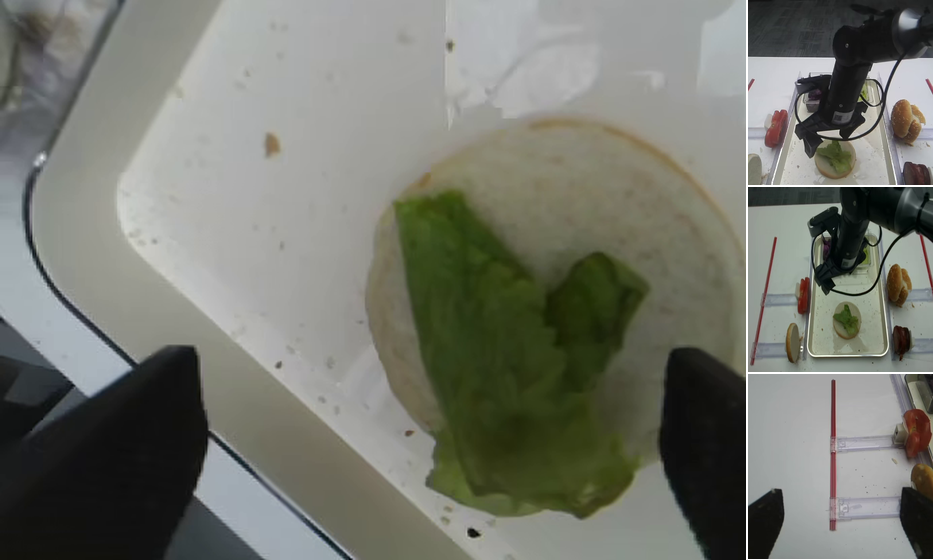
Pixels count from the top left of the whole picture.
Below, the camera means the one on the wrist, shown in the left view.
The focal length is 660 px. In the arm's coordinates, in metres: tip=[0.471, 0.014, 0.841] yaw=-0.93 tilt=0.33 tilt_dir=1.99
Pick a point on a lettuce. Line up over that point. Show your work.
Lettuce: at (498, 360)
Spot straight below the gripper: (465, 343)
Gap right in the picture: about 0.007 m
Gap up in the picture: about -0.003 m
Picture right, in the arm's axes = (cos(yaw), sin(yaw)) = (cos(-0.93), sin(-0.93)) = (0.598, -0.802)
Picture up, in the arm's axes = (-sin(yaw), cos(yaw)) = (0.802, 0.598)
Move = gap right * picture right + gap up * picture up = 0.007 * (0.598, -0.802) + (-0.003) * (0.802, 0.598) = (0.002, -0.007) m
New position = tip + move = (0.471, 0.014) + (0.002, -0.007) = (0.473, 0.007) m
Distance to move = sqrt(0.002^2 + (-0.007)^2) = 0.007 m
Already lined up (within 0.02 m)? 0.007 < 0.02, so yes
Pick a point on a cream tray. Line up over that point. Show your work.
Cream tray: at (270, 249)
Spot straight below the gripper: (465, 343)
Gap right in the picture: about -0.070 m
Gap up in the picture: about 0.000 m
Picture right, in the arm's axes = (cos(yaw), sin(yaw)) = (cos(-0.93), sin(-0.93)) = (0.598, -0.802)
Picture up, in the arm's axes = (-sin(yaw), cos(yaw)) = (0.802, 0.598)
Move = gap right * picture right + gap up * picture up = -0.070 * (0.598, -0.802) + 0.000 * (0.802, 0.598) = (-0.042, 0.056) m
New position = tip + move = (0.471, 0.014) + (-0.042, 0.056) = (0.429, 0.070) m
Distance to move = sqrt((-0.042)^2 + 0.056^2) = 0.070 m
Already lined up (within 0.02 m)? 0.070 >= 0.02, so no
